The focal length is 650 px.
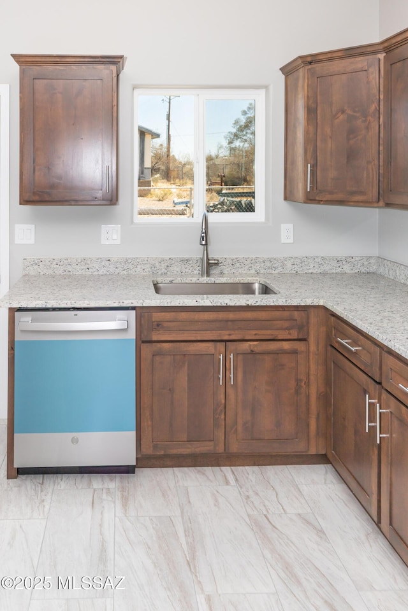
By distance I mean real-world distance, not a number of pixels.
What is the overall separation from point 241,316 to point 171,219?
3.40ft

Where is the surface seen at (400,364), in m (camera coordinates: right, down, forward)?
(0.67, 0.20, 2.23)

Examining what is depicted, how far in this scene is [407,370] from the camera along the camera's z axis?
7.12 ft

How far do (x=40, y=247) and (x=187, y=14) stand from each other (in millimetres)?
1547

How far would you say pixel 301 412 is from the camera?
3.18 metres

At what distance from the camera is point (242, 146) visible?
3.89m

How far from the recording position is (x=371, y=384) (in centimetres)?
249

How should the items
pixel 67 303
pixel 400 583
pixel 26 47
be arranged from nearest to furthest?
pixel 400 583
pixel 67 303
pixel 26 47

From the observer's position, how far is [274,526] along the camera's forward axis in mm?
2633

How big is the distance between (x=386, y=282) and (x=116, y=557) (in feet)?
6.67

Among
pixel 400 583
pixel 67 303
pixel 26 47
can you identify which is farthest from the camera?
pixel 26 47

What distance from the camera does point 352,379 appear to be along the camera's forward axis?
108 inches

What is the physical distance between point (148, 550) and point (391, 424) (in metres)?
1.01

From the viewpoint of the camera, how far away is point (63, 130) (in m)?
3.35

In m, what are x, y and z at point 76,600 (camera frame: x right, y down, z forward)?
(-0.42, 0.97, 2.15)

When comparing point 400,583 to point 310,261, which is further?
point 310,261

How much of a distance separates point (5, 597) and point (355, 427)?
1.47 m

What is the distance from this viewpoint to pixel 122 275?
3.76 m

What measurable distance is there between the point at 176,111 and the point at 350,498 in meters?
2.35

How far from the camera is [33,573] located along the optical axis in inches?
90.3

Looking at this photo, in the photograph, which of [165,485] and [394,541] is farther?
[165,485]

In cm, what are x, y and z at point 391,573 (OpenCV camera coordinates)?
(66, 94, 229)

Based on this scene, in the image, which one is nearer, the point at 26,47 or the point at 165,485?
the point at 165,485
